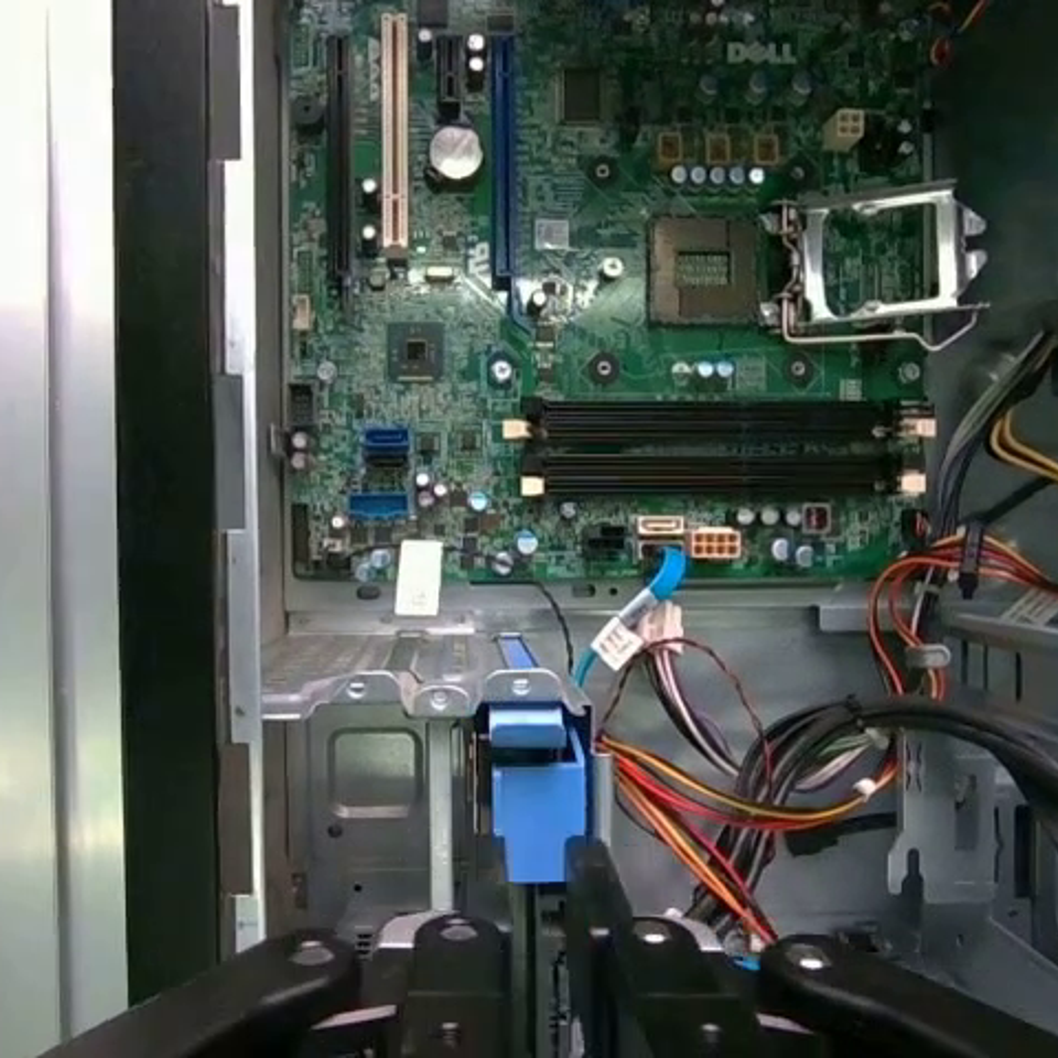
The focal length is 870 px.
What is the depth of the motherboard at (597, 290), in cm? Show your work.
Real size ≈ 24.0 cm
Endpoints: (289, 290), (918, 290)
Apparent size = 918 - 289 = 629 px
Distance = focal length * real size / apparent size = 870 * 24.0 / 629 = 33.2 cm
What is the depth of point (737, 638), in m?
0.35
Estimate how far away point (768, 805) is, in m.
0.28
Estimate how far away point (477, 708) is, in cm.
19.7
